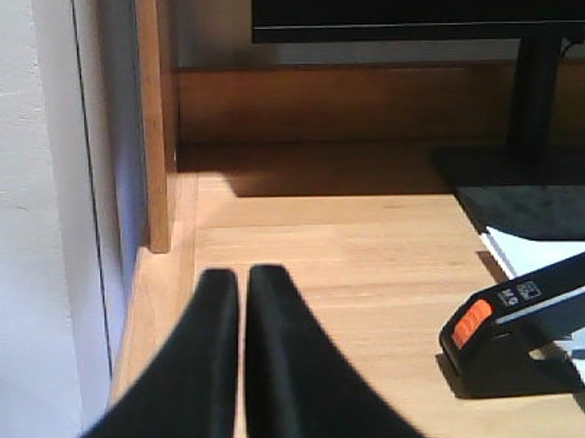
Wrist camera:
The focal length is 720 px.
Question: Please tell me the depth of the point at (571, 177) as seen from the camera. In inches, please.
Answer: Maybe 24.8 inches.

Question: Please tell me the depth of the point at (427, 321) as seen from the camera. In inches, please.
Answer: Maybe 18.1 inches.

Question: Please tell me the depth of the point at (395, 71) as seen from the camera. In inches, please.
Answer: Maybe 28.1 inches.

Question: Please tell me the depth of the point at (99, 168) as seen from the camera. In inches, please.
Answer: Maybe 20.6 inches.

Question: Please tell me the depth of the point at (211, 25) as seen from the camera. In inches, please.
Answer: Maybe 27.3 inches.

Question: Please tell me the depth of the point at (381, 358) as seen from the camera. In inches, please.
Answer: Maybe 16.9 inches.

